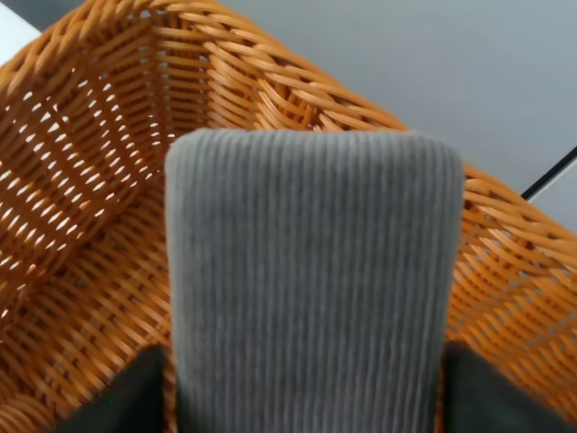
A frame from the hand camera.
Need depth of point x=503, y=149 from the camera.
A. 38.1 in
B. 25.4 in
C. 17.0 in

C.

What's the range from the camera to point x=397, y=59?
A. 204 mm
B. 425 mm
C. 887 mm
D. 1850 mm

B.

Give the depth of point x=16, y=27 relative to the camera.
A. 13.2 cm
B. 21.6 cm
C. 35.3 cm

C.

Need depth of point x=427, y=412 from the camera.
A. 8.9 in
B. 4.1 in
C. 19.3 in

B.

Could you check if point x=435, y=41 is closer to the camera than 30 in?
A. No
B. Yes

B.

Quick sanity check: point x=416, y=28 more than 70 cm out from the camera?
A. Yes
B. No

B.

